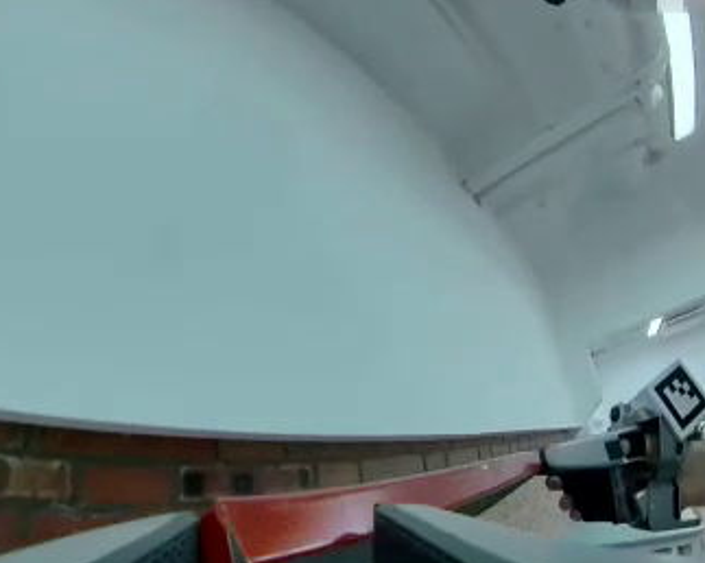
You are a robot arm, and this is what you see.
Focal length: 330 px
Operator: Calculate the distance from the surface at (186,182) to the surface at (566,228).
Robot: 362.0 centimetres
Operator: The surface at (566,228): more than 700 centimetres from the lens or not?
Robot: Nope
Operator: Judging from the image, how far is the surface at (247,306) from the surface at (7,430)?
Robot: 32.0 centimetres
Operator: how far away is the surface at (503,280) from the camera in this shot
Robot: 174.9 centimetres
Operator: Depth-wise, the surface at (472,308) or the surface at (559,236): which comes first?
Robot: The surface at (472,308)
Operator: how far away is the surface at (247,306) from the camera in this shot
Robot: 39.1 centimetres
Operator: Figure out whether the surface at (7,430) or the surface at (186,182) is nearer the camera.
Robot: The surface at (7,430)
